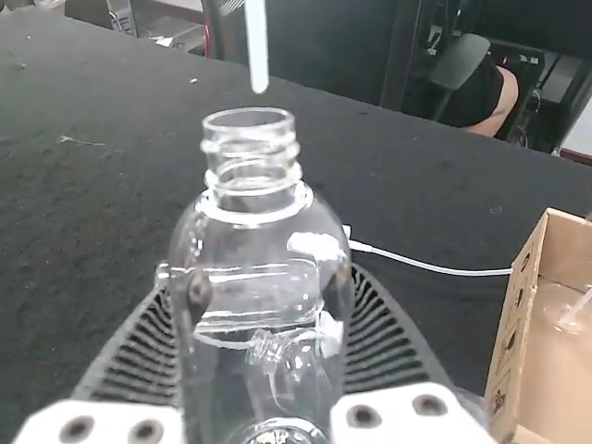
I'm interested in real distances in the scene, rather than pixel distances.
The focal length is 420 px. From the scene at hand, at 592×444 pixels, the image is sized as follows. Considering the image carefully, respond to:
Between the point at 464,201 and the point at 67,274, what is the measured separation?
10.96 inches

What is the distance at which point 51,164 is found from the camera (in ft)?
1.103

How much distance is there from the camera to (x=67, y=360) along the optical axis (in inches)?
8.73

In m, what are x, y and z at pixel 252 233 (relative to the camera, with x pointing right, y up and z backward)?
(-0.009, -0.004, -0.100)

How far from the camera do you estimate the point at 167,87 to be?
1.410 feet

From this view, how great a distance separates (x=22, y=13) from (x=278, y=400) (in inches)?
26.78

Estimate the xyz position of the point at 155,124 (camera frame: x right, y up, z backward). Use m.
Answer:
(-0.121, 0.083, -0.379)

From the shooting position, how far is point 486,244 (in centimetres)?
28.6

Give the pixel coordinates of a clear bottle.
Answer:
[260, 288]

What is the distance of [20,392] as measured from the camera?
209 millimetres

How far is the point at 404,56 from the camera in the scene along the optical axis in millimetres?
705

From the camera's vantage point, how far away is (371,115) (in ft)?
1.314

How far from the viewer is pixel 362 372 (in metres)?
0.093

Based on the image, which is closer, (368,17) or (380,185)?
(380,185)

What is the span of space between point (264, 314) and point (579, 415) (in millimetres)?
202

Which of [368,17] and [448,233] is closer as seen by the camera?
[448,233]

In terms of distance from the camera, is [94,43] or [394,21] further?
[394,21]

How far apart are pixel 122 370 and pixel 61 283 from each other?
0.197 meters
